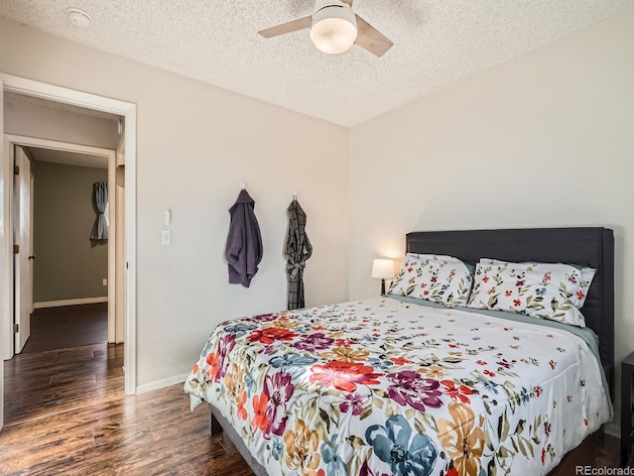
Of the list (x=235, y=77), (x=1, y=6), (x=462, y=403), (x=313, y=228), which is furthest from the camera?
(x=313, y=228)

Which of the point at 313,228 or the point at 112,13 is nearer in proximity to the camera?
the point at 112,13

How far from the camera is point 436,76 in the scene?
2.82 meters

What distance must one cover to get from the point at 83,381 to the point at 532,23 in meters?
4.31

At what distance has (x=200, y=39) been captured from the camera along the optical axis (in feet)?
7.64

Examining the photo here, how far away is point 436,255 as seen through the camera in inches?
113

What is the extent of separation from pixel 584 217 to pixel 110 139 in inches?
179

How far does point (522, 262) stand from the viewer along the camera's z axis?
236 centimetres

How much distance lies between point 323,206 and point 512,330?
2419 millimetres

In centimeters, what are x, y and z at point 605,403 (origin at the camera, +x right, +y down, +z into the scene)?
(157, 90, 177)

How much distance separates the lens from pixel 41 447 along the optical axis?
6.12 ft

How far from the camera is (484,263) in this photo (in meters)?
2.48

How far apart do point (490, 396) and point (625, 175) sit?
6.11 ft

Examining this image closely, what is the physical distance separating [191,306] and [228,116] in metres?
1.78

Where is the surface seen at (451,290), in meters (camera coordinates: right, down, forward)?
(1.03, 0.41, 2.50)

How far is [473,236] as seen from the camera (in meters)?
2.70

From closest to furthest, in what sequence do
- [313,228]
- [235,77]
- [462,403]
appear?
[462,403] < [235,77] < [313,228]

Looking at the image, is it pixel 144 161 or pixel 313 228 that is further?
pixel 313 228

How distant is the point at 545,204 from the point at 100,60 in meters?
3.49

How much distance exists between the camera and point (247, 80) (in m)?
2.91

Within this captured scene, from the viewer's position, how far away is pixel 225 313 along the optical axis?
306cm

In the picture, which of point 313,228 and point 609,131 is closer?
point 609,131

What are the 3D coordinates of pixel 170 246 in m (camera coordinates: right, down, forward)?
(-1.24, 0.07, 2.76)
